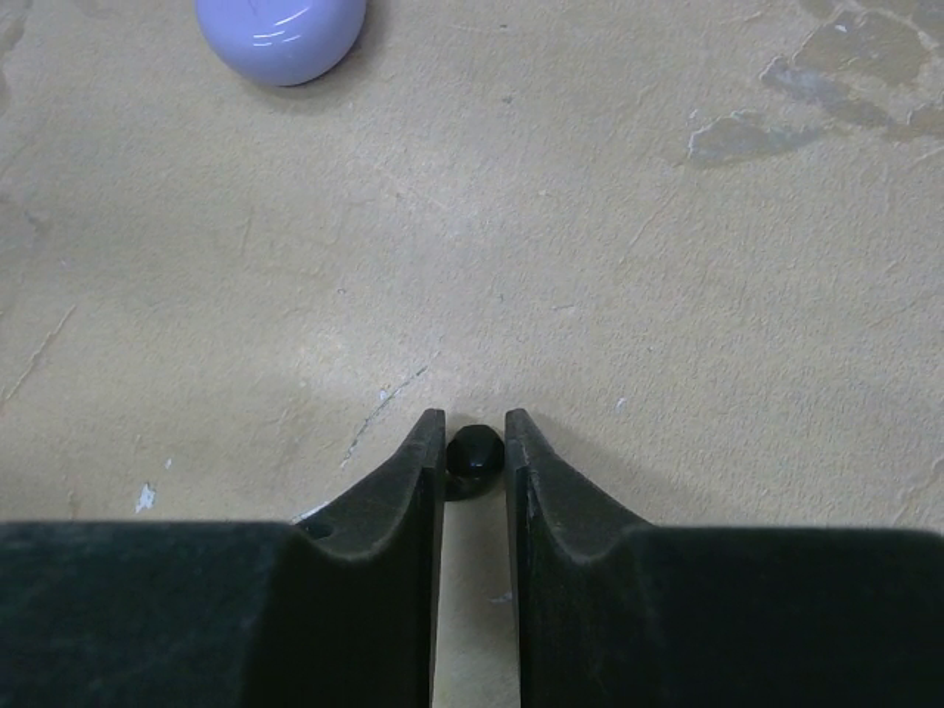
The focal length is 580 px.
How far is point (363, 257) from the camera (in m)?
0.17
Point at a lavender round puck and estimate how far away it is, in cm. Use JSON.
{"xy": [280, 43], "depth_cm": 15.7}
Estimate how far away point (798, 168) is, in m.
0.15
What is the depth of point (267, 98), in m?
0.18
